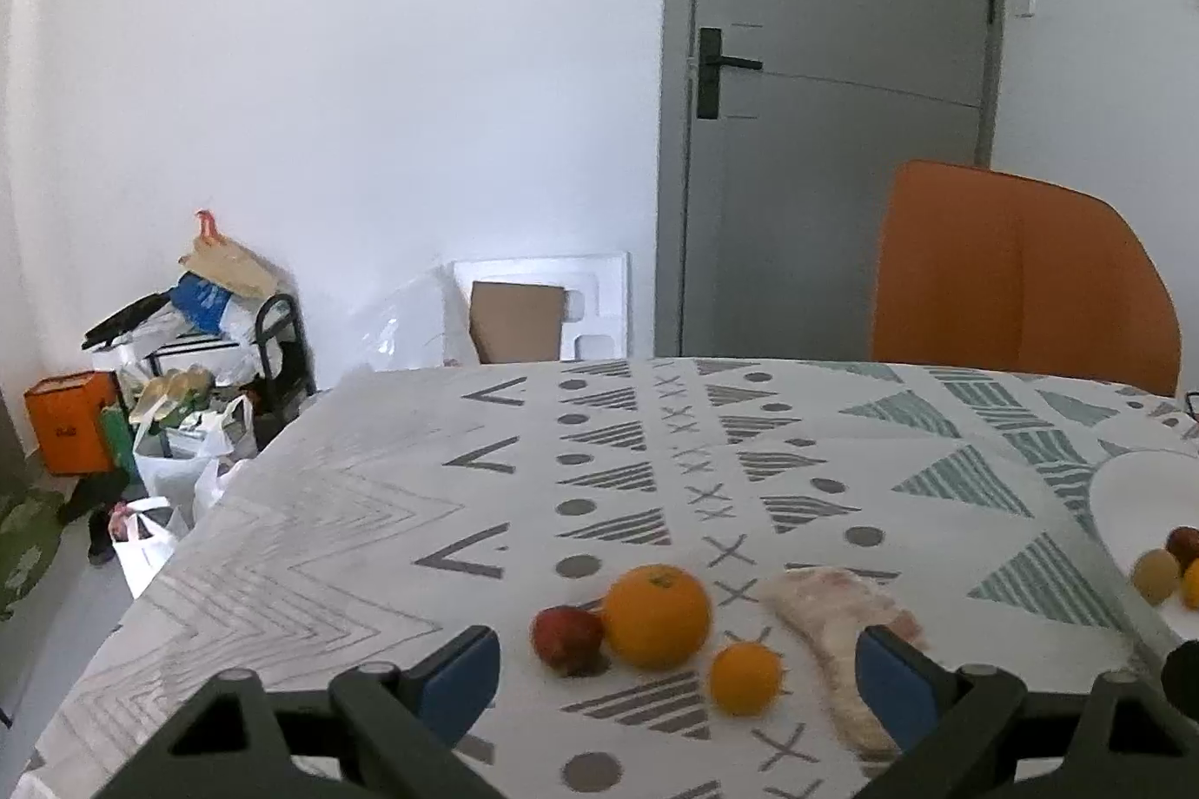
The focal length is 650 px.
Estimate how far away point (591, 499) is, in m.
0.31
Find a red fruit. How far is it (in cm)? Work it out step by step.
Position in the image: (564, 637)
Edge pixels: (530, 633), (600, 647)
Apparent span = √((600 − 530)² + (647 − 633)²) = 71 px
Real span ≈ 2.5 cm
Distance = focal length × real span ÷ apparent span = 650 × 2.5 ÷ 71 = 22.9 cm
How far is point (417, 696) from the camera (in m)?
0.10
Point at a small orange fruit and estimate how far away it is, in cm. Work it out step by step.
Position in the image: (747, 671)
Edge pixels: (709, 679), (781, 679)
Apparent span = 781 − 709 = 72 px
Real span ≈ 2.4 cm
Distance = focal length × real span ÷ apparent span = 650 × 2.4 ÷ 72 = 21.7 cm
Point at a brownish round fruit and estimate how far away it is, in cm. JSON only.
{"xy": [1187, 543], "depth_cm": 25.7}
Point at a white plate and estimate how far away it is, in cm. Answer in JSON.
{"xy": [1143, 495], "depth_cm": 29.0}
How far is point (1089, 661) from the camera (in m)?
0.23
